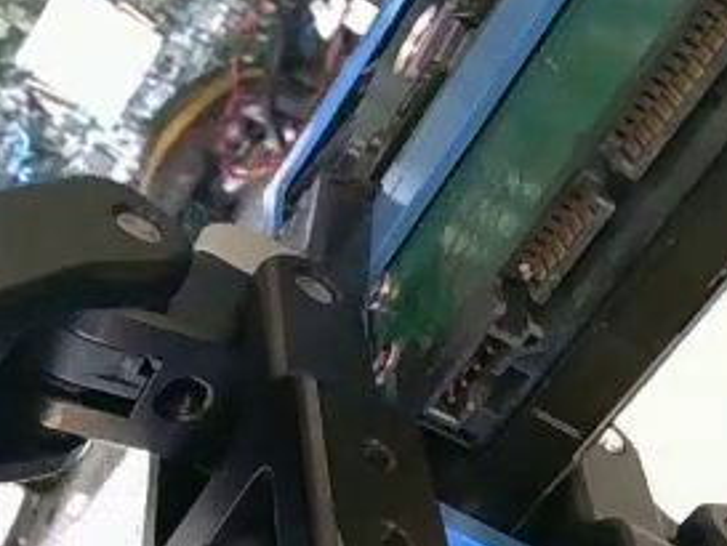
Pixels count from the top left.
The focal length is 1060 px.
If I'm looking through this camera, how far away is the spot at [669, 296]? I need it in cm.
Approximately 10.9 cm.

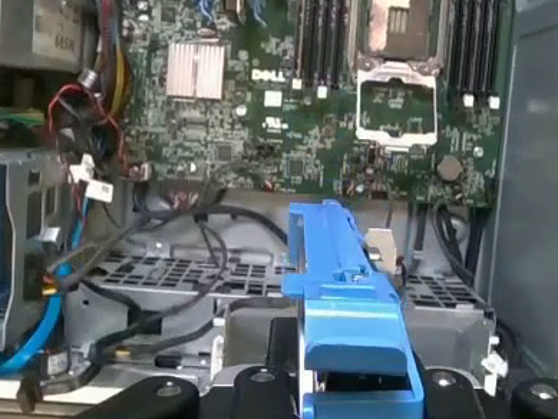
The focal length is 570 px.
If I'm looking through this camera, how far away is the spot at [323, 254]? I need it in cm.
Approximately 16.5 cm.

